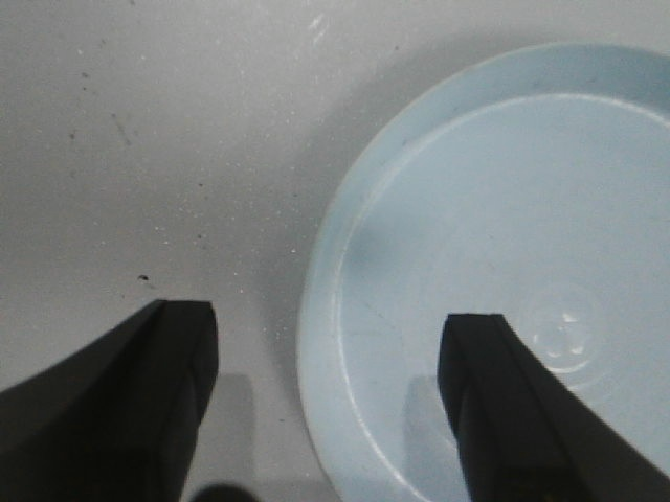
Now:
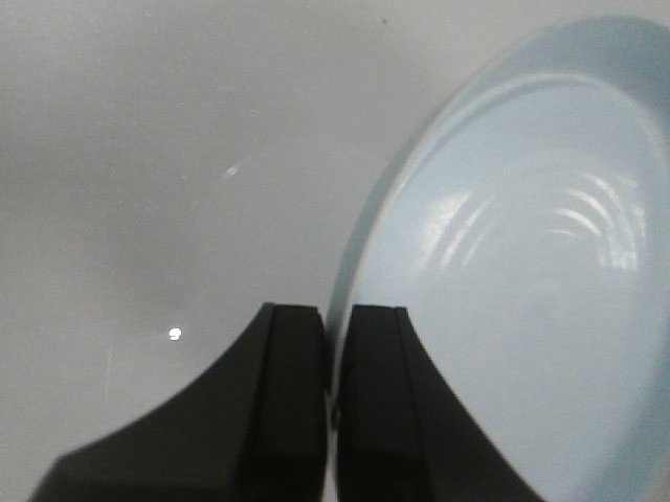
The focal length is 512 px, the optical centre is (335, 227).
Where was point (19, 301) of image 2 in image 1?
[591, 164]
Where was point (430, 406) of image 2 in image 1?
on the gripper
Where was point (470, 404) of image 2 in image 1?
out of view
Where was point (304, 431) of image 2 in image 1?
on the gripper
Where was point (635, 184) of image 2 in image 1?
out of view
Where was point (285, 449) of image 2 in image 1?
on the gripper
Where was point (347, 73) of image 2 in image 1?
out of view
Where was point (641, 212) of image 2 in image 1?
out of view
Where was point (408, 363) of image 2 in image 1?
on the gripper
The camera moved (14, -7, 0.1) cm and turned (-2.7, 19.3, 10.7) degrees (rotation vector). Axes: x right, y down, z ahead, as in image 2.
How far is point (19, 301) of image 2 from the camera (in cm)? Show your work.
In image 1: (591, 164)
Lens distortion: small
With the camera's turn undone = (591, 164) rotated by (2.7, -19.3, -10.7) degrees = (386, 119)
Shift in x = 386 - 19 = 367 px
Pixels from centre = 386 - 335 = 51 px
Depth = (focal length * move right - pixels from centre * move ahead) / shift = (512 * 14 - 51 * 0.1) / 367 = (7168 - 5.1) / 367 = 7162.9 / 367 = 19.5 cm
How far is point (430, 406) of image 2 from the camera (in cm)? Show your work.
In image 1: it moves with the camera, so can't triangulate
Depth ~ 8.1 cm
